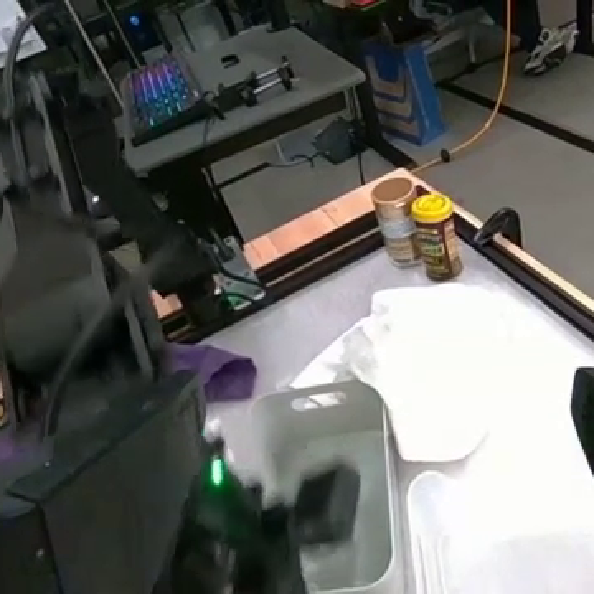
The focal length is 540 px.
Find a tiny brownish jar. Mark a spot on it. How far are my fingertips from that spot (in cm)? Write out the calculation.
Where the fingertips would meet: pixel (395, 389), depth ≈ 10.9 cm
Tiny brownish jar: pixel (434, 207), depth ≈ 66.2 cm
Forward = object depth - fingertip depth = 66.2 - 10.9 = 55.3 cm
Right of the fingertips ≈ 10.2 cm
Down from the fingertips ≈ -13.1 cm
Distance = √(forward² + right² + down²) = √(55.3² + 10.2² + (-13.1)²) = 57.7 cm
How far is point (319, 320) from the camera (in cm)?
72.9
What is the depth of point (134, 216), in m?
0.564
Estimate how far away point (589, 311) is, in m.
0.600
